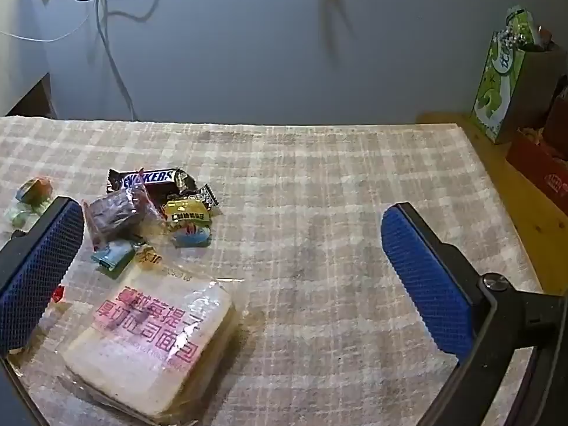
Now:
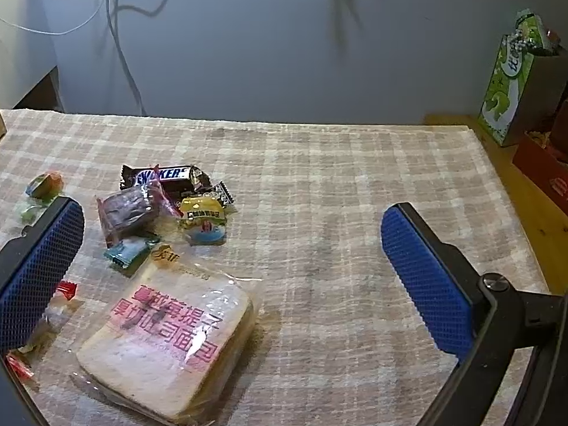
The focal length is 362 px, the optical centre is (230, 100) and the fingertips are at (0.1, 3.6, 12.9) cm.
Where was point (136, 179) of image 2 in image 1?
[122, 183]
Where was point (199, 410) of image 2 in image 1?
[181, 410]
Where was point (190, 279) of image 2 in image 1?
[174, 280]
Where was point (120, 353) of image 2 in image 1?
[105, 354]
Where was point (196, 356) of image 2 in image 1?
[178, 356]
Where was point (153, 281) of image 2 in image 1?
[137, 282]
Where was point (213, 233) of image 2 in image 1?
[197, 235]
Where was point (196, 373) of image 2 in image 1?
[177, 373]
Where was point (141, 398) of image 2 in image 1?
[124, 397]
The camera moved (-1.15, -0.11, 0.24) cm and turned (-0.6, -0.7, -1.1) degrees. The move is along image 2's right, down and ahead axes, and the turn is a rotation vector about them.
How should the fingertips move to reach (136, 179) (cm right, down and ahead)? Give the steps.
In image 1: (122, 183)
Lens distortion: too large to triangulate
Estimated depth ≈ 32.1 cm
Right of the camera ≈ -8.6 cm
Down from the camera ≈ 7.3 cm
From the fingertips = (right, down, depth) - fingertips = (-8.6, 7.3, 32.1) - (0.1, 3.6, 12.9) = (-8.7, 3.7, 19.2) cm
Would the fingertips close on that exact spot? no
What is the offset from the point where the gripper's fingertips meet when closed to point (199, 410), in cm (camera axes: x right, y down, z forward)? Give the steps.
In image 1: (181, 410)
Lens distortion: too large to triangulate
Estimated depth ≈ 14.5 cm
Right of the camera ≈ -1.7 cm
Down from the camera ≈ 17.3 cm
From the fingertips = (right, down, depth) - fingertips = (-1.7, 17.3, 14.5) - (0.1, 3.6, 12.9) = (-1.8, 13.7, 1.6) cm
Would the fingertips close on that exact spot? no
